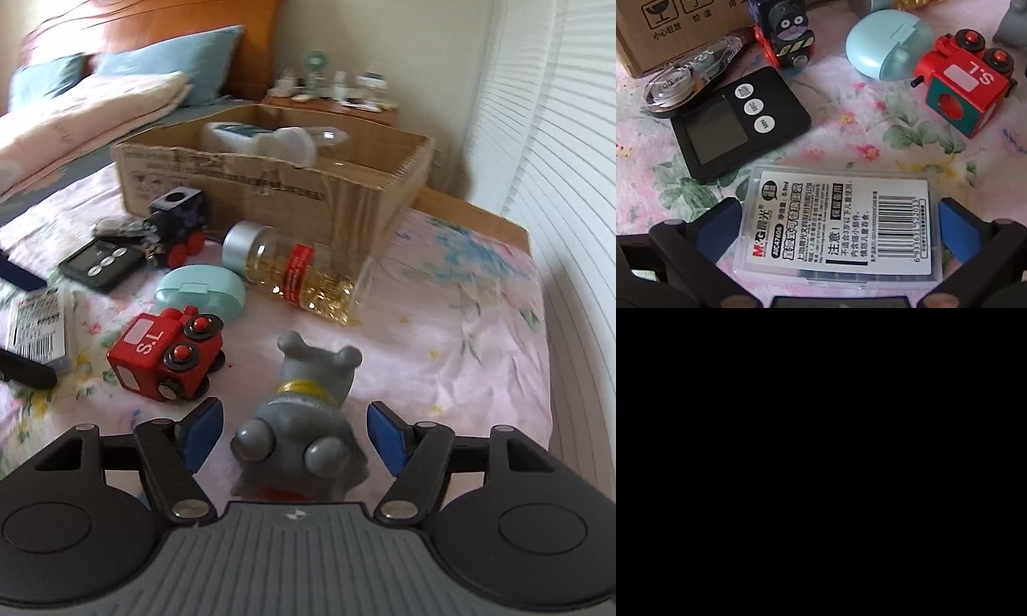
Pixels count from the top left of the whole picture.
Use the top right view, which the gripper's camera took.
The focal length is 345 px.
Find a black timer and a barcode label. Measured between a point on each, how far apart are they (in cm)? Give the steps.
Black timer: at (742, 125), depth ≈ 17.6 cm
Barcode label: at (839, 227), depth ≈ 14.5 cm
Offset in the image plane ≈ 6.7 cm
Depth offset = 17.6 - 14.5 = 3.1 cm
Straight-line distance = √(offset in the image plane² + depth offset²) = √(6.7² + 3.1²) = 7.4 cm
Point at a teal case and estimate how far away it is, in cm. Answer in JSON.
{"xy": [888, 45], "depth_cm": 19.5}
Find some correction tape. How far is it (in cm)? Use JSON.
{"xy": [692, 74], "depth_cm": 18.9}
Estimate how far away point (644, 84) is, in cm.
20.7
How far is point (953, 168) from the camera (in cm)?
17.0
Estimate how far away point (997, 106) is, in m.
0.18
